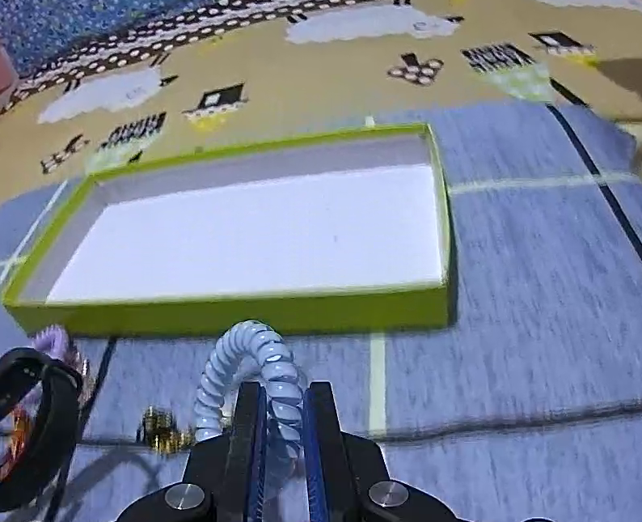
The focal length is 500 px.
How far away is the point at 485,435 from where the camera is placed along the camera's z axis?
0.192m

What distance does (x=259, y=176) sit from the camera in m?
0.370

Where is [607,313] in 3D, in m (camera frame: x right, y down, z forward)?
(0.145, 0.025, 0.221)

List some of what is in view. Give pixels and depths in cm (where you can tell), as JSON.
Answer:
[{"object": "coil", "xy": [223, 370], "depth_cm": 15.0}, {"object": "box", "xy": [235, 313]}]

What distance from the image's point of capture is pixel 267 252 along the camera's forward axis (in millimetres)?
310

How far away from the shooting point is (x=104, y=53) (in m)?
1.158

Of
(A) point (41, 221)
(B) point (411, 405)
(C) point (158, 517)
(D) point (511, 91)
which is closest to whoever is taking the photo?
(C) point (158, 517)

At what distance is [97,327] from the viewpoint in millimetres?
277

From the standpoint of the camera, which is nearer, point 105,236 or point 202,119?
point 105,236

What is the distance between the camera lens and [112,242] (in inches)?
14.20

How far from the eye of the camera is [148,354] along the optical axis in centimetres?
26.6

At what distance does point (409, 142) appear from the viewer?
0.337 metres

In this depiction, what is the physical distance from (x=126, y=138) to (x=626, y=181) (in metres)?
0.649

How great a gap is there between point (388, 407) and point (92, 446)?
0.492 ft

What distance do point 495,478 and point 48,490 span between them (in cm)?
21.1

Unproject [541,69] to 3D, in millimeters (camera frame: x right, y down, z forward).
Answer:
(303, -260, 596)

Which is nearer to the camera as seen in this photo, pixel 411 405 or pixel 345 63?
pixel 411 405

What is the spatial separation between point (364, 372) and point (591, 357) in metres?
0.110
